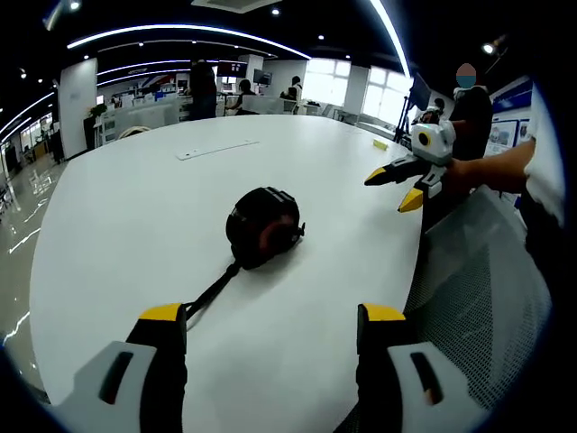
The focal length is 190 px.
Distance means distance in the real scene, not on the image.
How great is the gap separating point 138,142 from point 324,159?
0.748 metres

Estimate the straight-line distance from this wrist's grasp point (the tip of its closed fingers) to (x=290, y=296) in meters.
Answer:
0.089

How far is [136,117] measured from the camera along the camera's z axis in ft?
2.606

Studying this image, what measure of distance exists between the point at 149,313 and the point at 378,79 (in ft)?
21.448

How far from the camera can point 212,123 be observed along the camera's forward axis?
34.46 inches

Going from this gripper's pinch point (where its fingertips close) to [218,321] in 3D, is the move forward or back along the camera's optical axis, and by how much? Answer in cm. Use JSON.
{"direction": "forward", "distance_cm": 4.8}

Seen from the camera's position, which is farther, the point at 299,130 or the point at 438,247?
the point at 299,130

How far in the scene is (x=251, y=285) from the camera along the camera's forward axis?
0.670 ft

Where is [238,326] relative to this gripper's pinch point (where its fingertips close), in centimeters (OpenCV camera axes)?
(-4.5, 4.5, 4.8)

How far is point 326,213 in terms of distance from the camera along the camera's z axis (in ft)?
1.115

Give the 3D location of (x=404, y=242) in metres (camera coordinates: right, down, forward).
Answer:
(0.233, 0.041, 0.304)

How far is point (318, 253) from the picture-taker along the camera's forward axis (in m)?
0.257

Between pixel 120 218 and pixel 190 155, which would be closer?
pixel 120 218

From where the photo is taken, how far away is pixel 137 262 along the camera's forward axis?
0.631ft

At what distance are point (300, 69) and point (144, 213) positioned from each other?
23.618ft

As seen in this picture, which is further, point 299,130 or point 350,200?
point 299,130

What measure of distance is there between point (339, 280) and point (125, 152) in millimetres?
779

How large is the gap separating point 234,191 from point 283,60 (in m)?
7.637

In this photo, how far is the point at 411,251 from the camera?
28.5 centimetres

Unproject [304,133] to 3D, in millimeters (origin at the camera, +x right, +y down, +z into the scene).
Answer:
(114, -426, 864)

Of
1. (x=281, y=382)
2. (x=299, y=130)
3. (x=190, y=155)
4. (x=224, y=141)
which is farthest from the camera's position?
(x=299, y=130)

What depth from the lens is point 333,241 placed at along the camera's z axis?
0.282 meters

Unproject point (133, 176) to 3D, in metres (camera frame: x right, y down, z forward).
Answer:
(-0.366, -0.110, 0.360)

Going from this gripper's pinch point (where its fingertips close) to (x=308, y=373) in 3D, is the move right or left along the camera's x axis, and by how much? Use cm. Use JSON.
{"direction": "right", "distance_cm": 2.2}

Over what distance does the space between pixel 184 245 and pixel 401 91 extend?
6.295 meters

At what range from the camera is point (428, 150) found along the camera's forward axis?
23.6cm

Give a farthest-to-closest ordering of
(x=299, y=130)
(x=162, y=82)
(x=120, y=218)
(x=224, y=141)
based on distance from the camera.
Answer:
(x=162, y=82) > (x=299, y=130) > (x=224, y=141) > (x=120, y=218)
